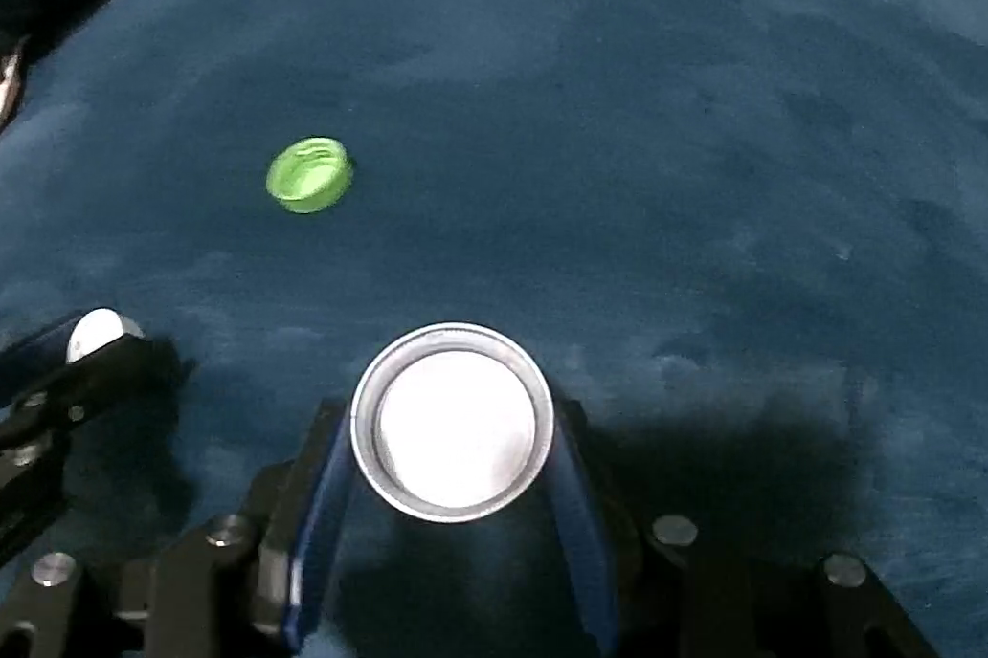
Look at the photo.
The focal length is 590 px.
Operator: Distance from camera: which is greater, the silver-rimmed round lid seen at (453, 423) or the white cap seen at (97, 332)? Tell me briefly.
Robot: Probably the white cap.
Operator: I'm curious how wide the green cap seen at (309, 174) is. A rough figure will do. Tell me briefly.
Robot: 3 cm, roughly.
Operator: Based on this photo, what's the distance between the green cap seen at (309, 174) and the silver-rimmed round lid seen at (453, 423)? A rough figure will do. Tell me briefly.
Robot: About 13 cm apart.
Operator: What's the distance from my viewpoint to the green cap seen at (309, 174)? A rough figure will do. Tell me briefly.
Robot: I'd say 21 cm.
